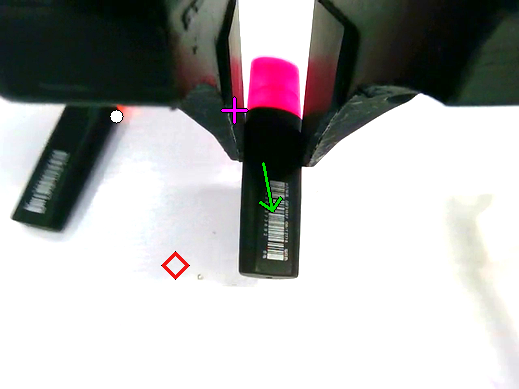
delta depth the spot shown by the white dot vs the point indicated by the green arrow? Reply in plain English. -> That's about 51 millimetres.
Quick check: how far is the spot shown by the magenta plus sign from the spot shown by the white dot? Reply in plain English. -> Somewhere around 120 millimetres.
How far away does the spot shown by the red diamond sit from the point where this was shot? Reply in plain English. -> Roughly 152 millimetres.
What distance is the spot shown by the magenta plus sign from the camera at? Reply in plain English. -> Its depth is about 84 millimetres.
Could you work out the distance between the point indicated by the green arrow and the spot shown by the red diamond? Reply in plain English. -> It comes to 60 millimetres.
